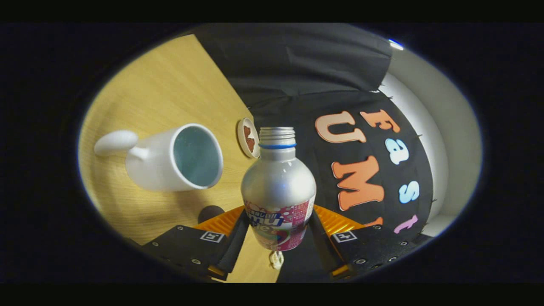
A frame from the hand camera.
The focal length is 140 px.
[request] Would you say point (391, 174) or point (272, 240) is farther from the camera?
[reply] point (391, 174)
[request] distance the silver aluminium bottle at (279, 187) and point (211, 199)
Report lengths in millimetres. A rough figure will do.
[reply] ~243 millimetres
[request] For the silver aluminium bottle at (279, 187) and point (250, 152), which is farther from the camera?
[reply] point (250, 152)
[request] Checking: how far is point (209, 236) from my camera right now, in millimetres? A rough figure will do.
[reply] ~69 millimetres
